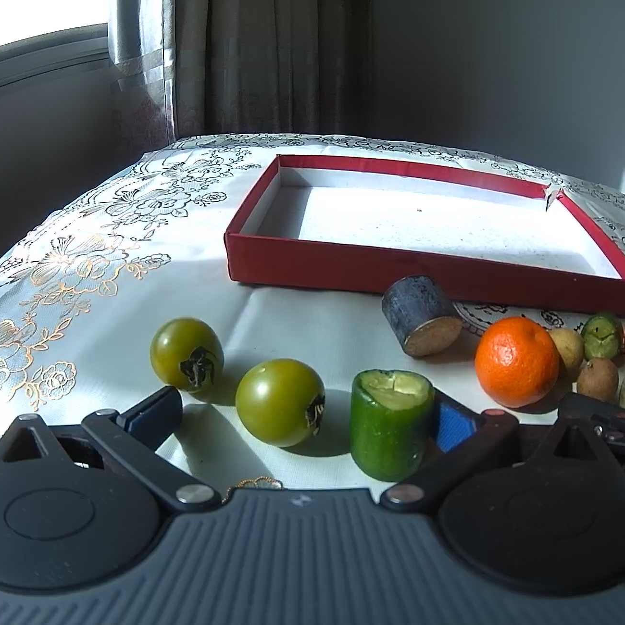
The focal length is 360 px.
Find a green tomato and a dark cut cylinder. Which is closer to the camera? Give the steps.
Green tomato: at (280, 395), depth ~ 12.3 cm
Dark cut cylinder: at (424, 319), depth ~ 15.7 cm
Comparison: 12.3 < 15.7
Closer to the camera: green tomato
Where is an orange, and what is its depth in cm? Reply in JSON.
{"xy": [517, 356], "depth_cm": 13.3}
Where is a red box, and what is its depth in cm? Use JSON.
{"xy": [493, 207], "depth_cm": 33.0}
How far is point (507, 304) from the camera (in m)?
0.205
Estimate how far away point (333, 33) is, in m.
0.900
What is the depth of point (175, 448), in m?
0.133
